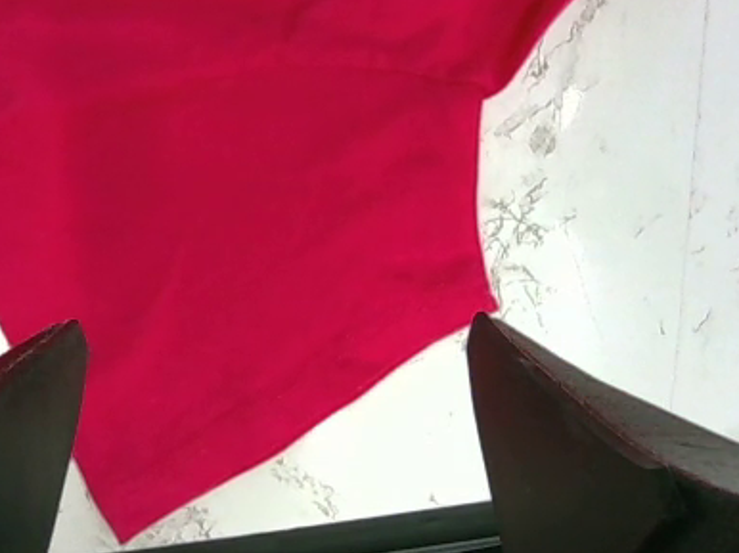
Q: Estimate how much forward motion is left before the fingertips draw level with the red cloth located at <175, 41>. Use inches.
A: About 6.1 in along the axis.
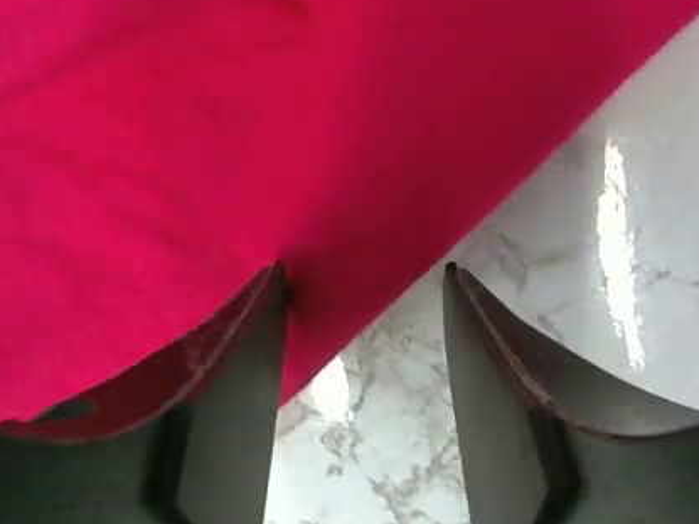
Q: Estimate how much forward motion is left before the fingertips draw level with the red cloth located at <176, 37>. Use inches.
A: About 1.7 in along the axis.
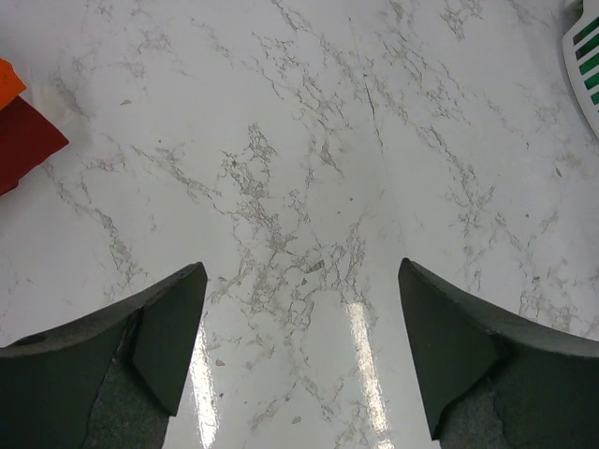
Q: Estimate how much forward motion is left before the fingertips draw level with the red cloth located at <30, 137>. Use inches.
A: About 8.0 in along the axis.
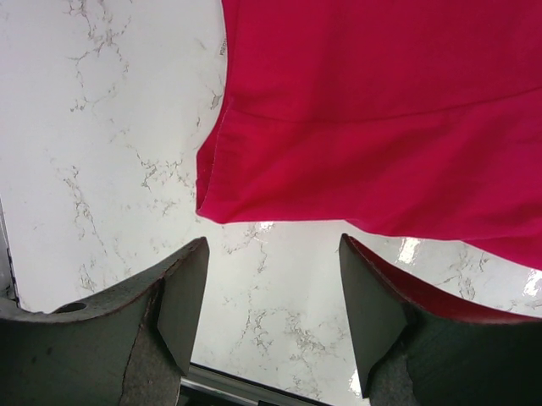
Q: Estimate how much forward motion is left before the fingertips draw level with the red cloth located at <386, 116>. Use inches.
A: About 4.1 in along the axis.
